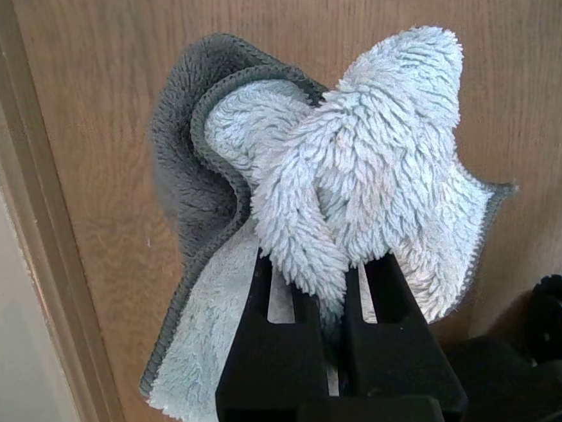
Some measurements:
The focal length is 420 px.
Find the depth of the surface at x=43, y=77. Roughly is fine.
17 in
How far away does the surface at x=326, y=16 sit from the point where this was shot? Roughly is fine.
16 in
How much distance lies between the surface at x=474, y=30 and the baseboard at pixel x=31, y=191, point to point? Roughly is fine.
19 in
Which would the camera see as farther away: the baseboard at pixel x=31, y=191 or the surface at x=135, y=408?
the surface at x=135, y=408
